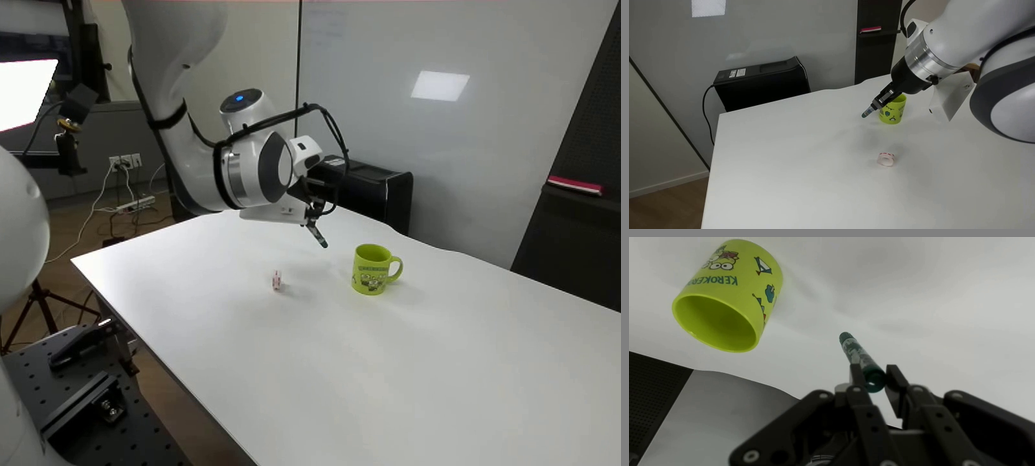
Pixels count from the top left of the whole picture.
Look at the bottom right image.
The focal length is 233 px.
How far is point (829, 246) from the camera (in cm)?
24.9
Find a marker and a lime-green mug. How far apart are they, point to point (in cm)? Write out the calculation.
Marker: pixel (857, 353), depth ≈ 20.0 cm
Lime-green mug: pixel (730, 297), depth ≈ 21.1 cm
Difference in the image plane ≈ 12.5 cm
Depth difference = 21.1 - 20.0 = 1.1 cm
Distance = sqrt(difference in the image plane^2 + depth difference^2) = sqrt(12.5^2 + 1.1^2) = 12.5 cm
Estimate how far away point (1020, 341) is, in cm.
32.1
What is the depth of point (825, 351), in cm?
40.5
